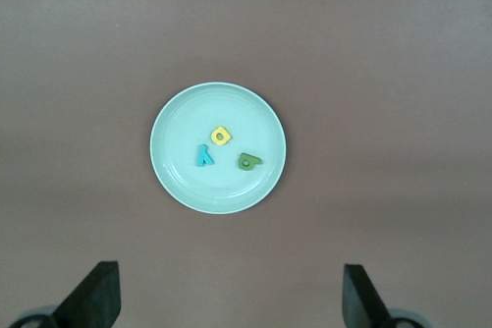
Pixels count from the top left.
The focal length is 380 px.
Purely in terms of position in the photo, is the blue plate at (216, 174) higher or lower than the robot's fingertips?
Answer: Higher.
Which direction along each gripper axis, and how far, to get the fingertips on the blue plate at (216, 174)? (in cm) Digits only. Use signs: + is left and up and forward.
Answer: 5.2, -5.1, 41.8
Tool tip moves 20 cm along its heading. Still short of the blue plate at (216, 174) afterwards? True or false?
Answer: True.
